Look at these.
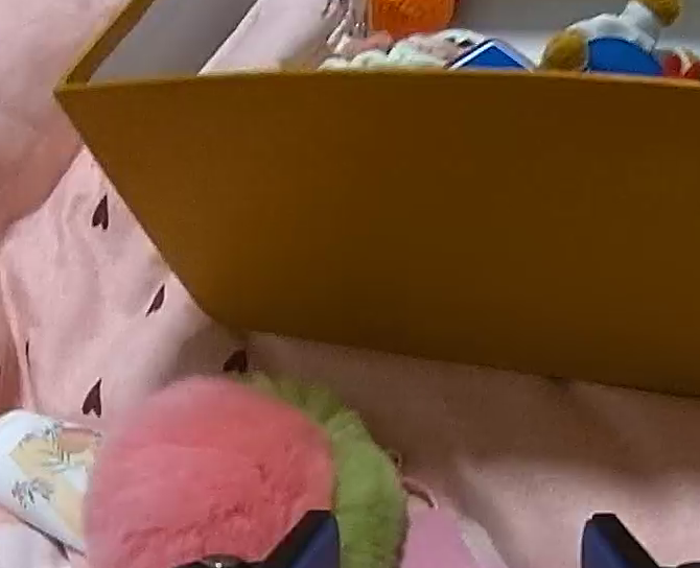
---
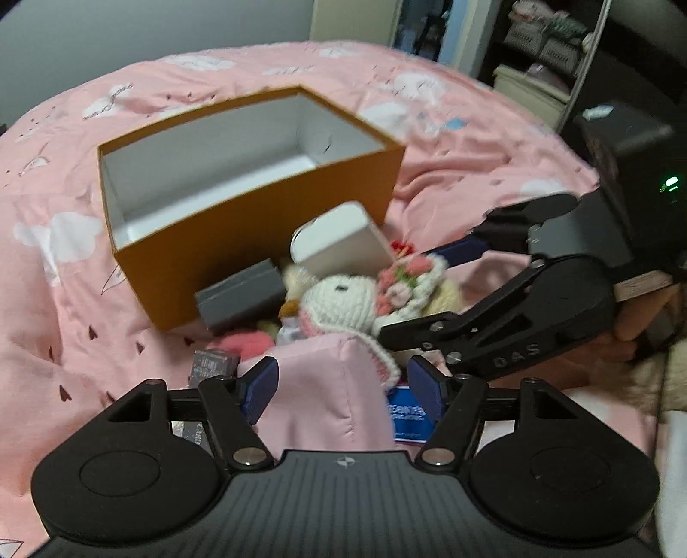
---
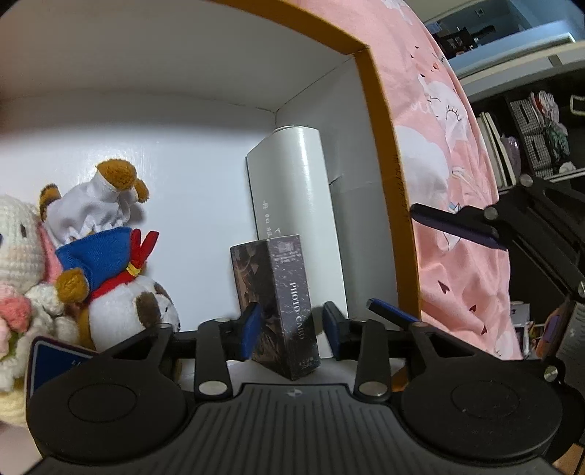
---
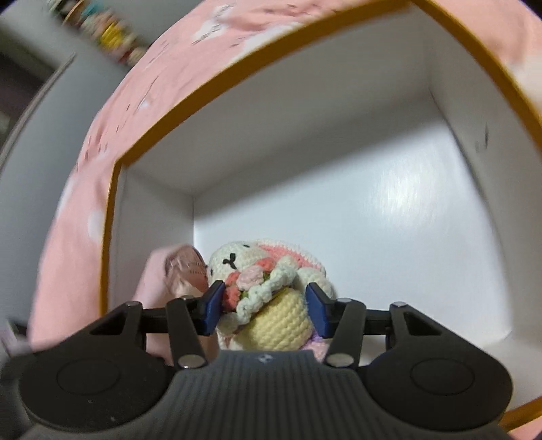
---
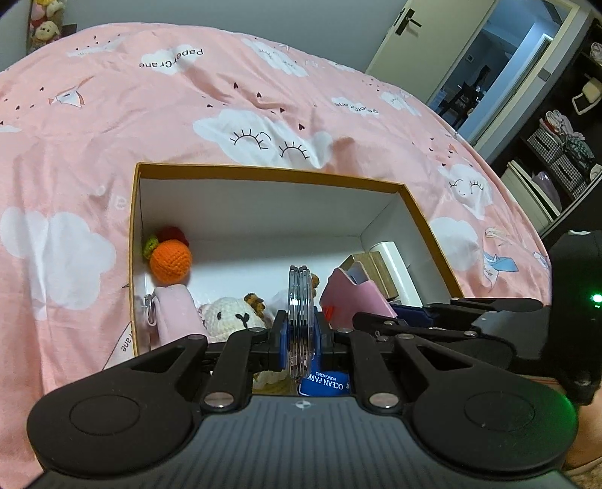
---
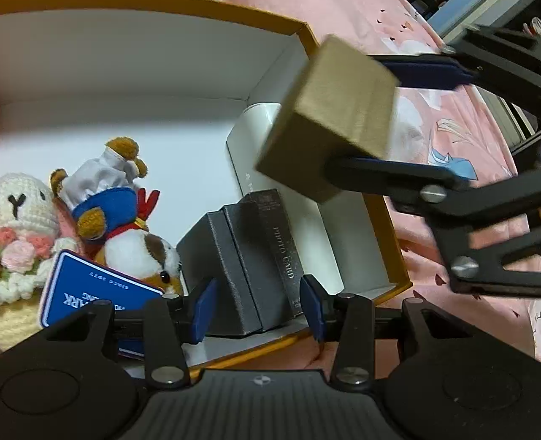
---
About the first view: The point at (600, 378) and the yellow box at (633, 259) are 58 mm apart.
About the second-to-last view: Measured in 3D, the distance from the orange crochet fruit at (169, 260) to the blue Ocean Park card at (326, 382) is 172 mm.
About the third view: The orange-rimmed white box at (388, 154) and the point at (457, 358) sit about 124 mm from each other.
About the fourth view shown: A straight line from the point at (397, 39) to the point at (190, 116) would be 168 mm long.
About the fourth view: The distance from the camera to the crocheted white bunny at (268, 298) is 133 mm.
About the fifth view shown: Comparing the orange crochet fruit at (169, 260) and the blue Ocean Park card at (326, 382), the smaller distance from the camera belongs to the blue Ocean Park card.
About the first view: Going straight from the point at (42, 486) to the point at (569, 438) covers 177 mm.
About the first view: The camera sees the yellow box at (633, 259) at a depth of 182 mm.
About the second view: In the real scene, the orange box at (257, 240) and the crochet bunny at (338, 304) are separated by 105 mm, point to point.
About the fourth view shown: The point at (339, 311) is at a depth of 97 mm.
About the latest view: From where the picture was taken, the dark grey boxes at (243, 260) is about 177 mm away.
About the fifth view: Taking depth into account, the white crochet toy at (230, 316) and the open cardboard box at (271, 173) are 130 mm apart.
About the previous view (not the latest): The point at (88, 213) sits 222 mm from the camera.
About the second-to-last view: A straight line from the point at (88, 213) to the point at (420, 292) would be 378 mm long.
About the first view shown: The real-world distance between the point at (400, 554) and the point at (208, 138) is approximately 126 mm.
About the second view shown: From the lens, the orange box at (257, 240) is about 270 mm away.
